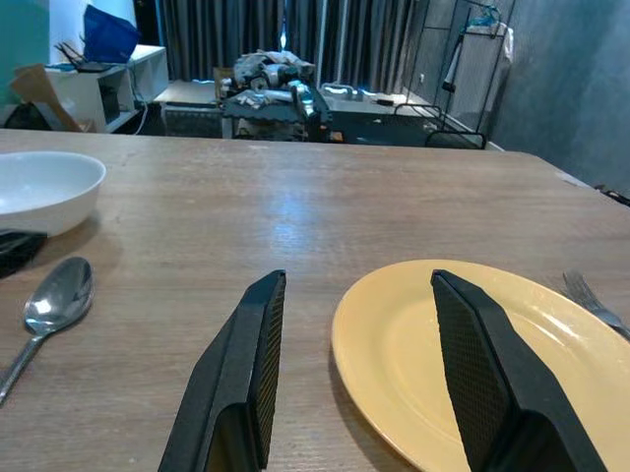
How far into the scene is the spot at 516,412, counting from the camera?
The depth is 0.066 m.
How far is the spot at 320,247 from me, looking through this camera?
It's 0.371 m away.
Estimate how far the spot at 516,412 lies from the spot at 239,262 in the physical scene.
Around 0.291 m, point to point.
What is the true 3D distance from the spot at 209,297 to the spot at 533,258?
Roughly 0.307 m.
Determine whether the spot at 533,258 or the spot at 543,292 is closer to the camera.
That would be the spot at 543,292.
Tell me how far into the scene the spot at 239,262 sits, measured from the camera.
I'd estimate 0.340 m.
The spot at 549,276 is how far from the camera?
It's 0.356 m away.
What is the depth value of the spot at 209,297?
It's 0.295 m away.
